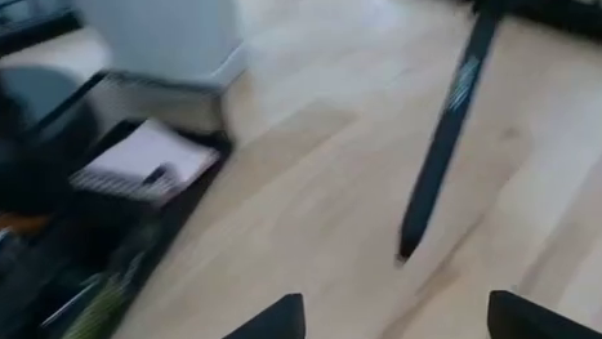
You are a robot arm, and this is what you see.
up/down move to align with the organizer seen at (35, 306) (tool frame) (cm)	down: 6.1
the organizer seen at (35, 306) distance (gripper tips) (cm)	22.2
